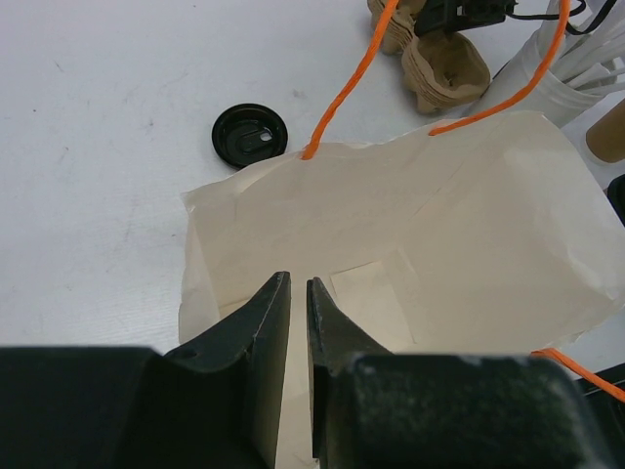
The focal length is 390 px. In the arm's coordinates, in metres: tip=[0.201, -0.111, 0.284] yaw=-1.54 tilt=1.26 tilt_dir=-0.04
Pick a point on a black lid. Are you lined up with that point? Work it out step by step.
Black lid: pixel (250, 134)
Spot straight below the gripper: (252, 347)
Offset right in the picture: about -0.021 m
Offset up in the picture: about 0.256 m
Picture right, in the arm's axes = (cos(yaw), sin(yaw)) = (cos(-1.54), sin(-1.54)) = (0.031, -1.000)
Picture up, in the arm's axes = (-sin(yaw), cos(yaw)) = (1.000, 0.031)
Move = offset right * picture right + offset up * picture up = -0.021 * (0.031, -1.000) + 0.256 * (1.000, 0.031) = (0.255, 0.029) m
Target = tip + move = (0.201, -0.111) + (0.255, 0.029) = (0.456, -0.082) m
Distance to move = sqrt(0.255^2 + 0.029^2) = 0.257 m
Lined up (within 0.02 m)? 0.257 >= 0.02, so no
